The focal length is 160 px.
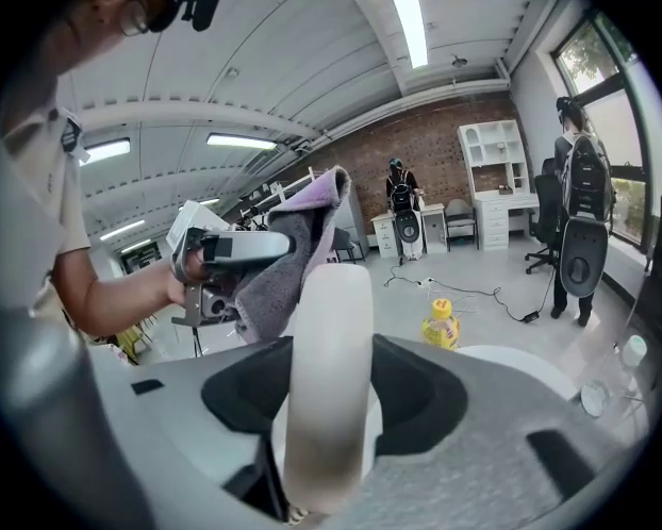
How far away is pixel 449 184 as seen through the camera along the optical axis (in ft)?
7.337

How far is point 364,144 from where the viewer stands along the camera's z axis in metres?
2.655

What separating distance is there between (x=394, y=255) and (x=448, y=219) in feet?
3.881

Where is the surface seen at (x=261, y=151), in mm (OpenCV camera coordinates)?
(-1470, -2376, 2757)

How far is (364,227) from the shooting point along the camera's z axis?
335.2 centimetres

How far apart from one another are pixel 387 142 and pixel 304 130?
64.58 inches

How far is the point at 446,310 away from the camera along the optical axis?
8.38 inches

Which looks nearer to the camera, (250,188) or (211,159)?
(211,159)

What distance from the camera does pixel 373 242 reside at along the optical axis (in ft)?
11.415

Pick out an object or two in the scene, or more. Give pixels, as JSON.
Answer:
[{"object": "white handset", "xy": [330, 352]}]

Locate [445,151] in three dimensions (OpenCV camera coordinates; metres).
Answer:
(1.973, -1.925, 2.025)

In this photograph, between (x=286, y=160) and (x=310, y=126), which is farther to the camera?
(x=286, y=160)

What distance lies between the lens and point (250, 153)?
2950 millimetres

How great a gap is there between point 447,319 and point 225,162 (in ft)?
14.359

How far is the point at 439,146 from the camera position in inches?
80.25

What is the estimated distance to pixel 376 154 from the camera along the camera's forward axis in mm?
2646

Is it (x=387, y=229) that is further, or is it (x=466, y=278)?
(x=387, y=229)

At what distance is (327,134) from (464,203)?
2784 millimetres
